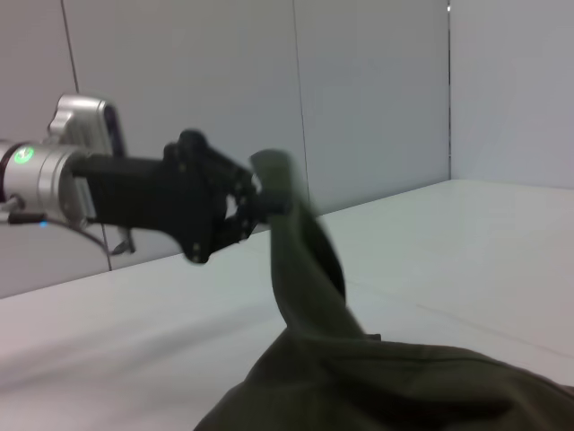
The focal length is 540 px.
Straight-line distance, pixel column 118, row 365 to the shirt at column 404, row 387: 28.6 cm.
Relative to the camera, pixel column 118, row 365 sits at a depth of 53.3 cm.
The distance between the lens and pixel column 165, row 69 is 84.8 cm.
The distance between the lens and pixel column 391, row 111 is 112.9 cm.
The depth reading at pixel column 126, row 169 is 41.9 cm.
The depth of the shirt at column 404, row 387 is 39.3 cm.
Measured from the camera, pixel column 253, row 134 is 95.6 cm away.
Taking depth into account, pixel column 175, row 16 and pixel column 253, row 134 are 22.7 cm apart.
